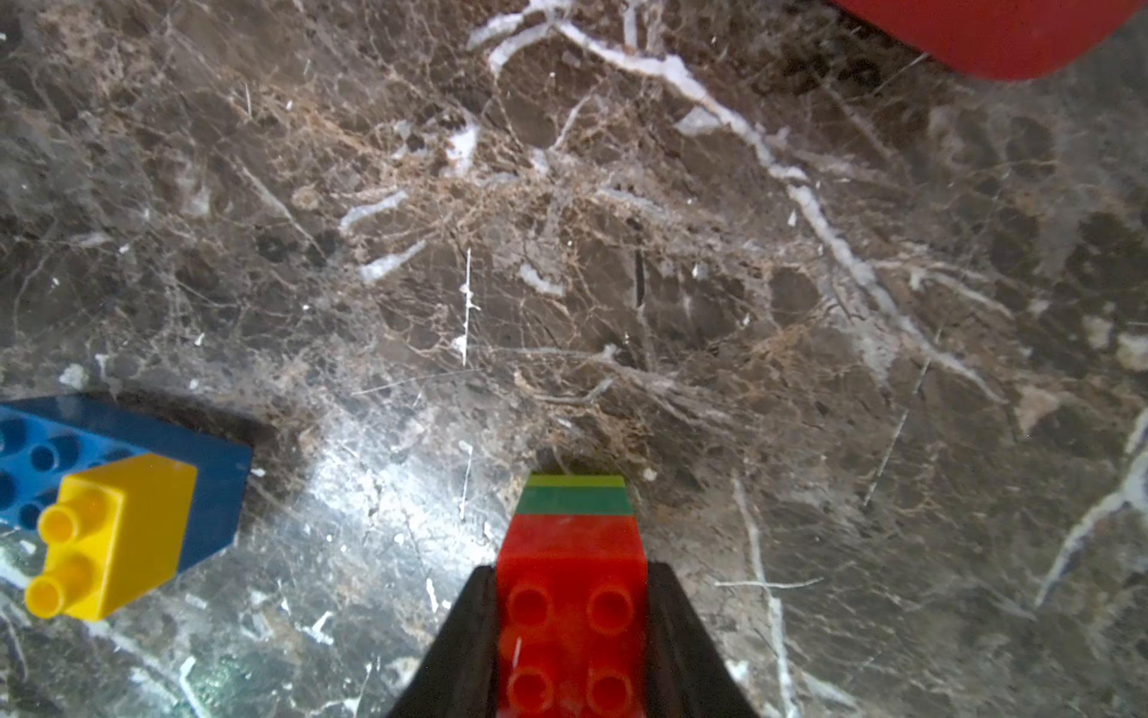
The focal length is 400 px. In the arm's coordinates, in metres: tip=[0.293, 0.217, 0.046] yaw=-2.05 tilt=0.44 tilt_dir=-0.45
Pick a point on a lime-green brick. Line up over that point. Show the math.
Lime-green brick: at (575, 480)
Going straight down, the gripper lands at: (575, 586)
Gap right in the image ≈ 0.000 m
Gap up in the image ≈ 0.013 m
Image right, in the arm's axes = (cos(yaw), sin(yaw)) = (cos(-2.05), sin(-2.05)) = (-0.461, -0.887)
Image up, in the arm's axes = (-sin(yaw), cos(yaw)) = (0.887, -0.461)
Move = gap right × image right + gap up × image up = 0.000 × (-0.461, -0.887) + 0.013 × (0.887, -0.461) = (0.012, -0.006) m
Target = tip + move = (0.293, 0.217) + (0.012, -0.006) = (0.305, 0.211) m
Length of the move = √(0.012² + (-0.006)²) = 0.013 m
Lined up before the move (within 0.02 m)? 0.013 < 0.02, so yes
